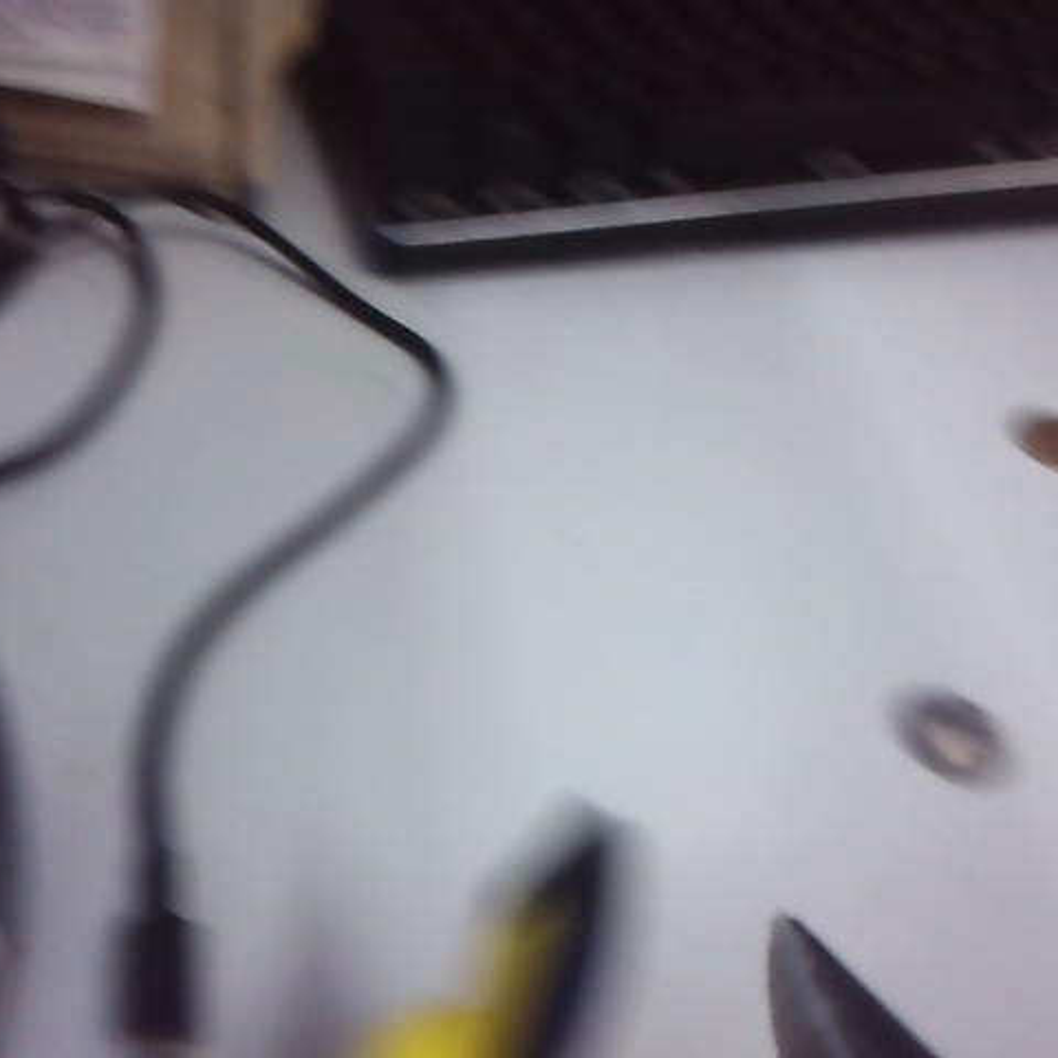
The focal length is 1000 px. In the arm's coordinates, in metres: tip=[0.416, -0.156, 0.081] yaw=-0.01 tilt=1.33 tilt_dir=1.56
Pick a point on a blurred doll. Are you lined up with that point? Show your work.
Blurred doll: at (516, 959)
Going straight down, the gripper lands at: (383, 992)
Gap right in the picture ≈ 0.013 m
Gap up in the picture ≈ -0.002 m
Picture right, in the arm's axes = (cos(yaw), sin(yaw)) = (cos(-0.01), sin(-0.01)) = (1.000, -0.010)
Picture up, in the arm's axes = (-sin(yaw), cos(yaw)) = (0.010, 1.000)
Move = gap right · picture right + gap up · picture up = 0.013 · (1.000, -0.010) + (-0.002) · (0.010, 1.000) = (0.013, -0.002) m
New position = tip + move = (0.416, -0.156) + (0.013, -0.002) = (0.429, -0.158) m
Distance to move = √(0.013² + (-0.002)²) = 0.013 m
Lined up (within 0.02 m)? 0.013 < 0.02, so yes
